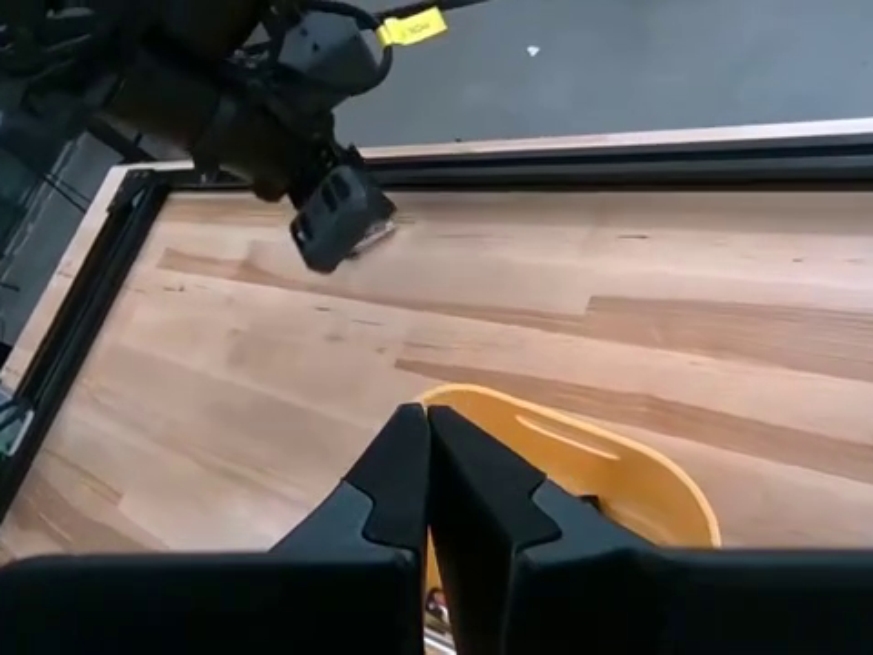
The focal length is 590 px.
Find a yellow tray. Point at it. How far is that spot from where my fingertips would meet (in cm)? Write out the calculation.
Where the fingertips would meet: pixel (434, 428), depth ≈ 10.9 cm
Yellow tray: pixel (593, 463), depth ≈ 26.2 cm
Forward = object depth - fingertip depth = 26.2 - 10.9 = 15.3 cm
Right of the fingertips ≈ 8.6 cm
Down from the fingertips ≈ 4.2 cm
Total distance = √(forward² + right² + down²) = √(15.3² + 8.6² + 4.2²) = 18.0 cm
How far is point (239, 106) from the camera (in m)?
0.316
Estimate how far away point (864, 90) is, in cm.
113.9
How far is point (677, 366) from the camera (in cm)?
30.3
